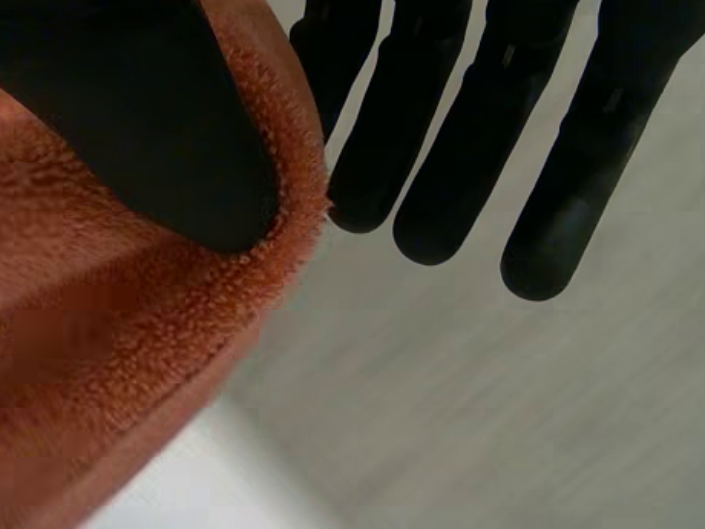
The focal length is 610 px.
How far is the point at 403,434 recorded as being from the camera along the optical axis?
58.2 cm

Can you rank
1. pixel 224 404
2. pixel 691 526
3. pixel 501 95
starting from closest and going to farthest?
pixel 501 95, pixel 691 526, pixel 224 404

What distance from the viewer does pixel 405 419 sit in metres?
0.583

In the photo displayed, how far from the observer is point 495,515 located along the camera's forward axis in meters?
0.553

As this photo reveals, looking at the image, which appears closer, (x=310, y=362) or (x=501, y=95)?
(x=501, y=95)

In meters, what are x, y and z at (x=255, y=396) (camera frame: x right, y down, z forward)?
(-0.101, 0.137, 0.622)

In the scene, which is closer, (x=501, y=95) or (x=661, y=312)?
(x=501, y=95)

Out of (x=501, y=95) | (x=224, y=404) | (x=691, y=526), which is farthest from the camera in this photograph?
(x=224, y=404)

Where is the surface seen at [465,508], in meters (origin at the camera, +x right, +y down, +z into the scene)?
(0.106, 0.229, 0.560)

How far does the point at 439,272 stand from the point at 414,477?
0.199m

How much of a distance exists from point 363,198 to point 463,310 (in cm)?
46.4

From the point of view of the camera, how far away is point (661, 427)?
529mm

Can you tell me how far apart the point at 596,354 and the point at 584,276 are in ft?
0.238

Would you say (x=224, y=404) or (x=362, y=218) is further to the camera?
(x=224, y=404)

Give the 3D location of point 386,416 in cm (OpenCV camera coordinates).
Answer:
(3.4, 14.9, 58.8)

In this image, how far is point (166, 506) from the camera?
433mm

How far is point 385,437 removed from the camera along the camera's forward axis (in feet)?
1.921

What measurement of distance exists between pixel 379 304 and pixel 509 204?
6.26 inches

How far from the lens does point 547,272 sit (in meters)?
0.119

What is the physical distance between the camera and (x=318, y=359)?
2.003 feet

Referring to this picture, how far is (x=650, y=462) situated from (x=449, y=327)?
0.213 m

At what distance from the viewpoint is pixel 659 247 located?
0.547m

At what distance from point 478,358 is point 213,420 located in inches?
10.71
